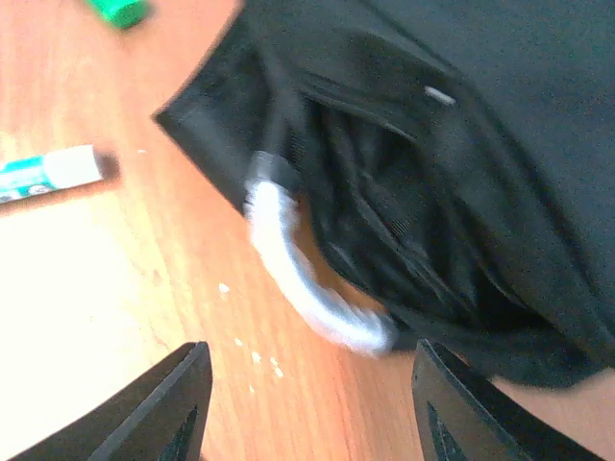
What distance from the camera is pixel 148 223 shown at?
8.32 inches

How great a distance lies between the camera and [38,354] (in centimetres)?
18.8

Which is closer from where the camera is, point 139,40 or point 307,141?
point 307,141

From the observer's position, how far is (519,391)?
0.23 meters

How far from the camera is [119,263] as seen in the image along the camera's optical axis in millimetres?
204

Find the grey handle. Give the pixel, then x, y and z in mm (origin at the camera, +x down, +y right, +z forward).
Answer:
[299,274], at (20, -4, 172)

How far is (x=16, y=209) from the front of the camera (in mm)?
201

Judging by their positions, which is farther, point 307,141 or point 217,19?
point 217,19

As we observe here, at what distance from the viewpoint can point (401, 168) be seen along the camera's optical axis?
15.5 centimetres

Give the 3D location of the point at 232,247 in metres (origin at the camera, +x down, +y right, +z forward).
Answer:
(0.010, -0.044, 0.216)

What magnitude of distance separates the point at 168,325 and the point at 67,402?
5.9 centimetres

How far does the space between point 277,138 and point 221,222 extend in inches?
2.94

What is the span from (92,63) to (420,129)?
20.6 cm

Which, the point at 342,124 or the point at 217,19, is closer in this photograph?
the point at 342,124

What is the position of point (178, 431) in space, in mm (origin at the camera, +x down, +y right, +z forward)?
(44, -28, 81)

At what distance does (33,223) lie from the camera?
7.90 inches

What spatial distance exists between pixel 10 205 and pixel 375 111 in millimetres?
198

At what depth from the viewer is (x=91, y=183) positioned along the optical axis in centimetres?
21.0
